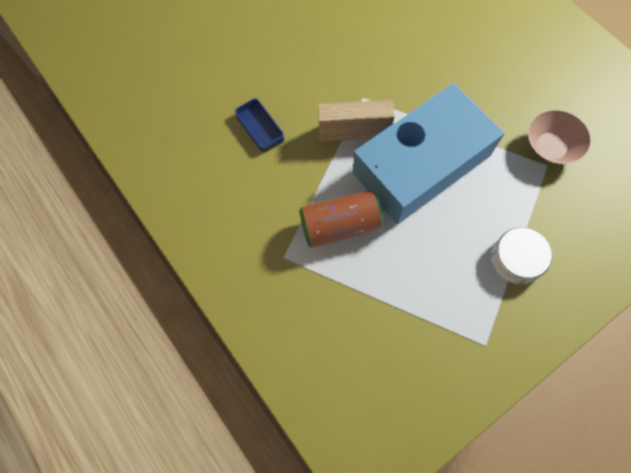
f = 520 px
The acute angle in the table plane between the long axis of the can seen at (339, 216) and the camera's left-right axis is 14°.
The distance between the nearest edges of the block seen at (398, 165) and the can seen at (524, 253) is 12 cm.
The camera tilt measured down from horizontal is 70°.
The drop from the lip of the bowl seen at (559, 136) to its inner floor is 3 cm.
